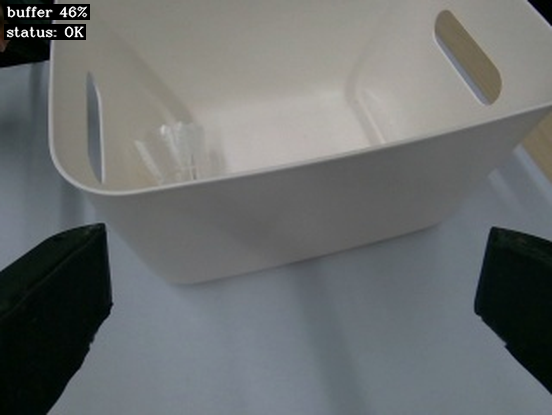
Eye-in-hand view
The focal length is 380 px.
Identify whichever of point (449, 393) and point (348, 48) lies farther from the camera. Point (348, 48)
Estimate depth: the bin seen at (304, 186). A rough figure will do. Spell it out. Seventeen centimetres
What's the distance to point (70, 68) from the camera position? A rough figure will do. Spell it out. Twenty centimetres
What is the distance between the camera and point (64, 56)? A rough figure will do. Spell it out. Twenty centimetres
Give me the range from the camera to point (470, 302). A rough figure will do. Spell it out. Twenty-eight centimetres
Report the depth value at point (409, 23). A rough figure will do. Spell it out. Thirty-one centimetres
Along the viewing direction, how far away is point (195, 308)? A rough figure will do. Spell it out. Twenty-seven centimetres
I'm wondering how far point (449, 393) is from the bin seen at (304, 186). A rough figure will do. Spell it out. Nineteen centimetres
